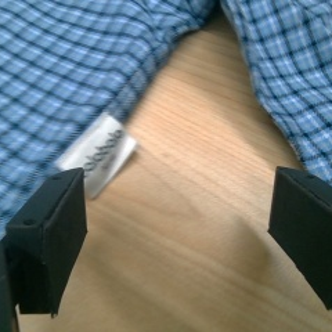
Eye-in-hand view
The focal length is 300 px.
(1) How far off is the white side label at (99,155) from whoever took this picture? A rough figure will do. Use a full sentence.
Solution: From the viewpoint of this photo, the white side label at (99,155) is 131 mm away.
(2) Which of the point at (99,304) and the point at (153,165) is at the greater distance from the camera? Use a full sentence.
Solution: Of the point at (99,304) and the point at (153,165), the one with the larger depth is the point at (153,165).
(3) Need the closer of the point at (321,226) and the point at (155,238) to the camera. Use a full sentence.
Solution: Weighing the point at (321,226) against the point at (155,238) for camera distance, the nearer is the point at (321,226).
